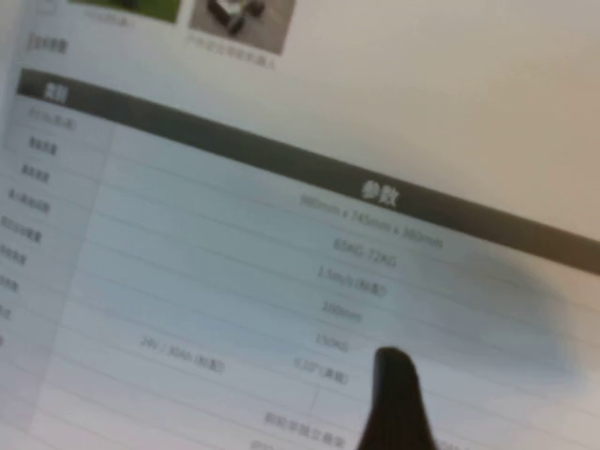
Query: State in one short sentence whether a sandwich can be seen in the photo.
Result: No, there is no sandwich in the photo.
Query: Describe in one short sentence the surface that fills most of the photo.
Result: It is a pale, blurry screen or page showing a table of text.
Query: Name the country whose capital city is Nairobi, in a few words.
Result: Kenya
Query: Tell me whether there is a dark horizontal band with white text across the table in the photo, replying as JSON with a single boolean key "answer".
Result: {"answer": true}
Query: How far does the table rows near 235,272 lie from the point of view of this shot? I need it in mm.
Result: 150
